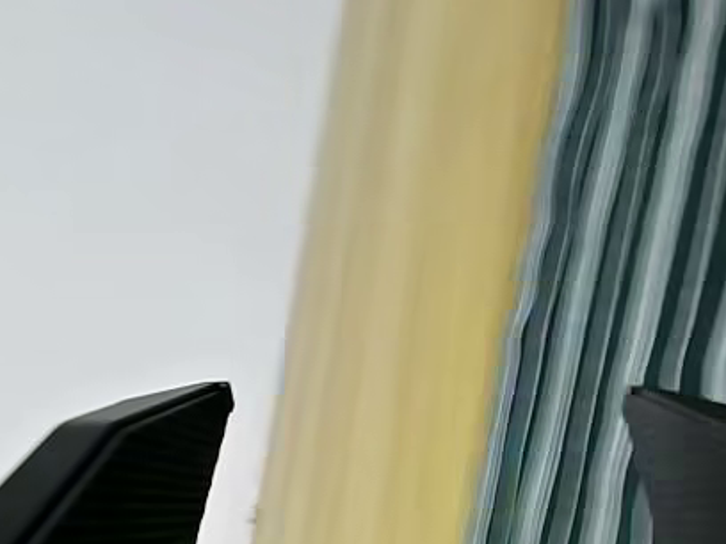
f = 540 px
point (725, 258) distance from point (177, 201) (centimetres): 62.1
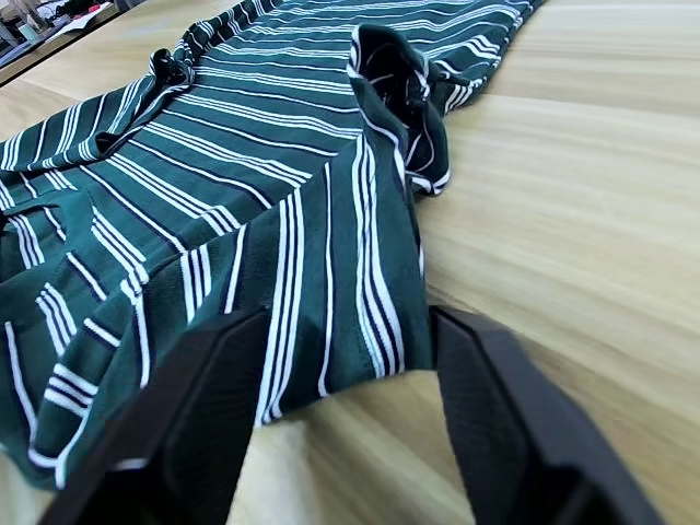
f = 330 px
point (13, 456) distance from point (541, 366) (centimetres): 16.9
